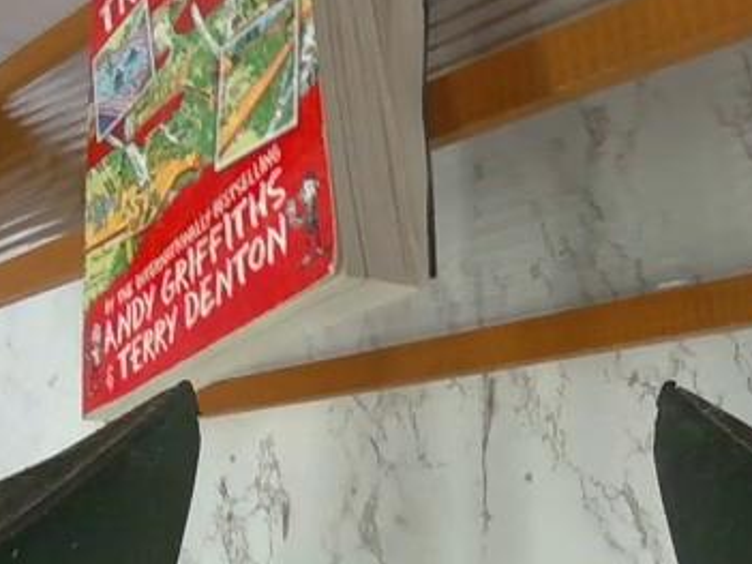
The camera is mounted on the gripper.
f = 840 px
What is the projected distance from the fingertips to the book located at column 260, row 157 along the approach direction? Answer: About 3.3 in
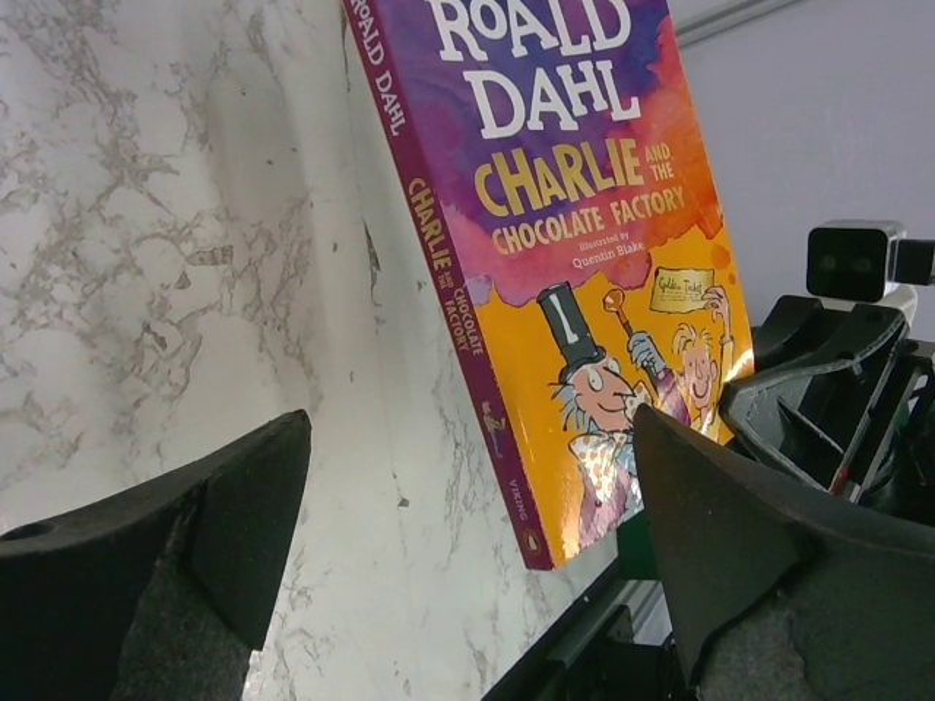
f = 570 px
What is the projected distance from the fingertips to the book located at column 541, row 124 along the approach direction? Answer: About 3.7 in
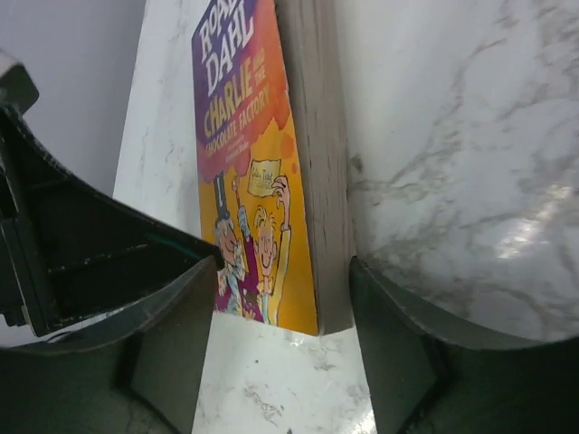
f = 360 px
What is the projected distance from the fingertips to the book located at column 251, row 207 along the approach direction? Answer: About 1.5 in
